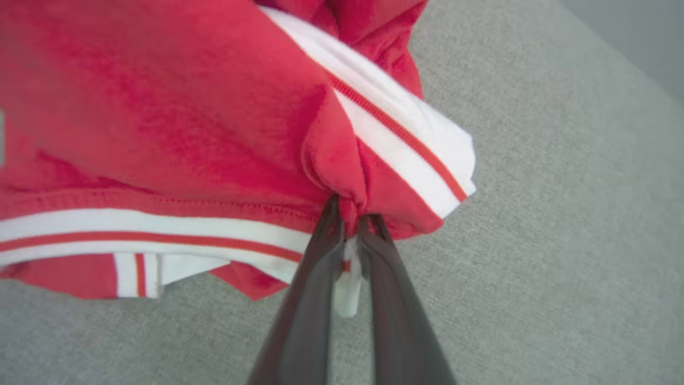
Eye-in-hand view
From the look of it, the spot at (566, 163) is 14.5 cm from the camera.
The distance from the camera to the spot at (185, 344) is 10.9 cm.
Comparing the spot at (476, 362) with the spot at (366, 72), the nearer to the camera is the spot at (366, 72).
